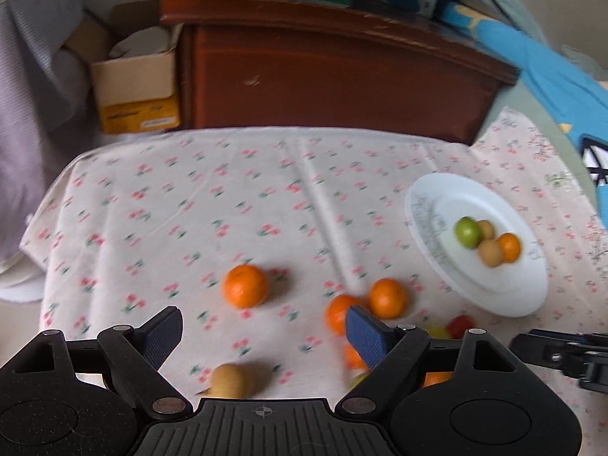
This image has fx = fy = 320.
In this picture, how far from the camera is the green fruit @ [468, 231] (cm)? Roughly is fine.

About 28 cm.

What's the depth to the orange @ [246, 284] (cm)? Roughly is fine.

It's roughly 22 cm from the lens.

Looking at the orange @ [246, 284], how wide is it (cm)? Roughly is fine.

Around 3 cm, I'd say.

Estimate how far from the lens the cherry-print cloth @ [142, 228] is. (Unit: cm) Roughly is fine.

The depth is 27 cm.

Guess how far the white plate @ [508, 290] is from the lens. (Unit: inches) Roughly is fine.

The depth is 10 in.

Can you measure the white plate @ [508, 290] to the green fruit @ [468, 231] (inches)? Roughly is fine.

Estimated: 3 in.

